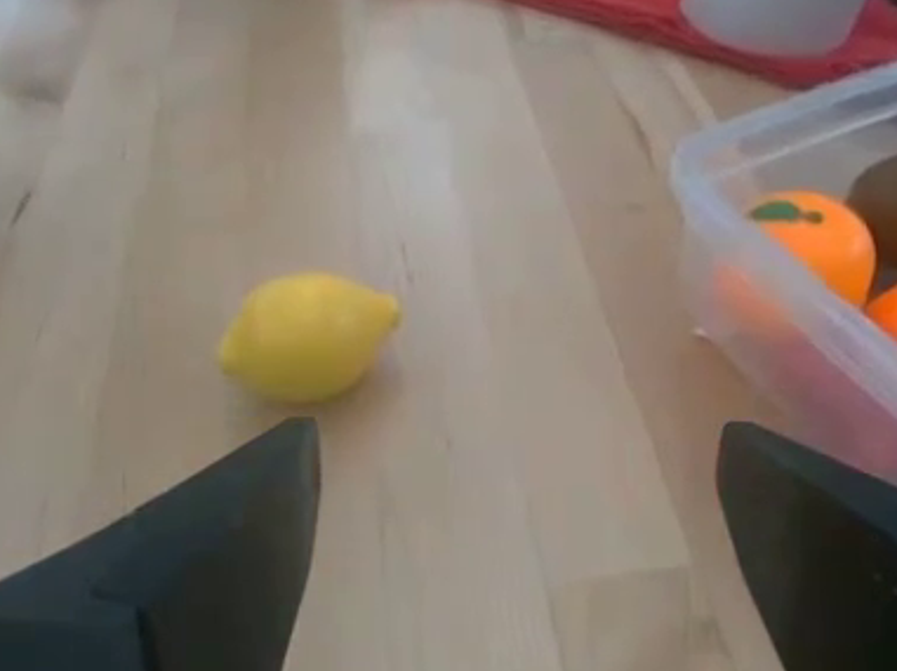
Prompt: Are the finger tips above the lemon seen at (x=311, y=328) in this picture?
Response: no

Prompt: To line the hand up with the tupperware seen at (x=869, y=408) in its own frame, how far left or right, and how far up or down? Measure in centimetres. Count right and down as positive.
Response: +11.3, +4.0

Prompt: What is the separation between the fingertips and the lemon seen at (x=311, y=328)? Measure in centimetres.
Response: 14.9

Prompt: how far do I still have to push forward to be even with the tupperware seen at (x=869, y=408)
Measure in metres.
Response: 0.107

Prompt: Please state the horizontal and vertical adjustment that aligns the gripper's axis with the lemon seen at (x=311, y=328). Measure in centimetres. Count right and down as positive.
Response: -5.5, +2.6

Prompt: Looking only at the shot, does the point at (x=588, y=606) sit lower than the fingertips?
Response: yes

